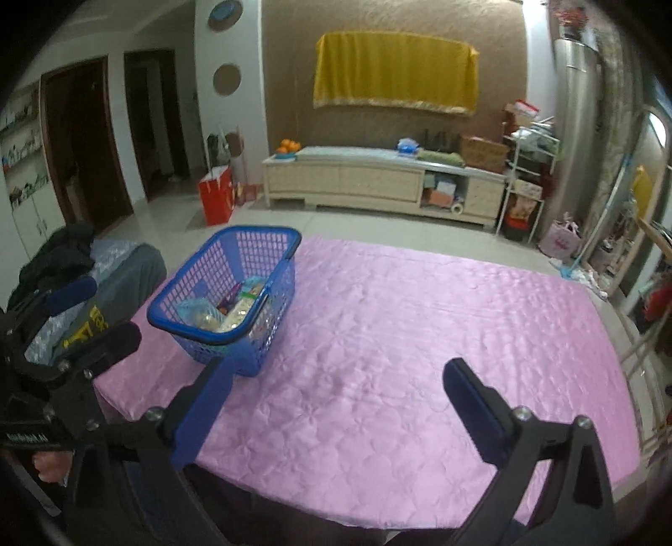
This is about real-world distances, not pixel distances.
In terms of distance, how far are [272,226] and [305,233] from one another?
1.04m

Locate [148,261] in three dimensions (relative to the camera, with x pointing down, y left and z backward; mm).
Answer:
(-78, 622, -677)

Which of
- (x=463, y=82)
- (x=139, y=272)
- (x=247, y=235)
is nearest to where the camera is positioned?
(x=247, y=235)

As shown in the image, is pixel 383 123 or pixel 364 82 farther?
pixel 383 123

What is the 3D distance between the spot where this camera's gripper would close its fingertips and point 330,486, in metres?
0.22

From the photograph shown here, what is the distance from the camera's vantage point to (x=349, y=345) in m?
0.39

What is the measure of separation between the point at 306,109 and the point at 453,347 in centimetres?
187.0

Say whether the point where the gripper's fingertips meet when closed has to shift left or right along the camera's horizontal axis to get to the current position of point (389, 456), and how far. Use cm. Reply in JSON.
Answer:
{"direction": "right", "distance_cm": 6.1}

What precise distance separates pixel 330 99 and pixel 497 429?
73.93 inches

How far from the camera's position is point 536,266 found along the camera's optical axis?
48.48 inches

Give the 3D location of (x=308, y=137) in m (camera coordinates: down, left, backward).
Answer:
(-1.117, 0.218, -1.701)

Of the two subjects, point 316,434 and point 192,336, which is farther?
point 316,434

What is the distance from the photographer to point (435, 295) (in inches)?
18.66

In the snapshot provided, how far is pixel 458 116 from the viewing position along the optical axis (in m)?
1.34

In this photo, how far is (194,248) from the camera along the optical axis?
1.39 m

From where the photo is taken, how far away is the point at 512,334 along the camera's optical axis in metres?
0.39

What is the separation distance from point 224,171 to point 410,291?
161.0cm

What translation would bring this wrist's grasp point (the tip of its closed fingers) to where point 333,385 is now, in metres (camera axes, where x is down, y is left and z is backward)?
(0.102, 0.007, -0.208)

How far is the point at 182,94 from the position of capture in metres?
2.08

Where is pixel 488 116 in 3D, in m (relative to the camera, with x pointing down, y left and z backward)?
(-1.175, -1.051, -1.269)

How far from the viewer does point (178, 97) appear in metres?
2.08

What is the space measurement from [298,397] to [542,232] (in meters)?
1.84

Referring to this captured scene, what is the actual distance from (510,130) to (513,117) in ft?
0.34

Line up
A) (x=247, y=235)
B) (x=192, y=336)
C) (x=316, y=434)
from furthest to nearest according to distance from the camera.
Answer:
(x=247, y=235) → (x=316, y=434) → (x=192, y=336)

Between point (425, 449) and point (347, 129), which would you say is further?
point (347, 129)

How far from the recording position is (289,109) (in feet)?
5.17

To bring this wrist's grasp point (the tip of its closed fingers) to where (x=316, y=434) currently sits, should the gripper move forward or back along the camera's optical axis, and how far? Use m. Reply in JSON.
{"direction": "forward", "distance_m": 0.151}
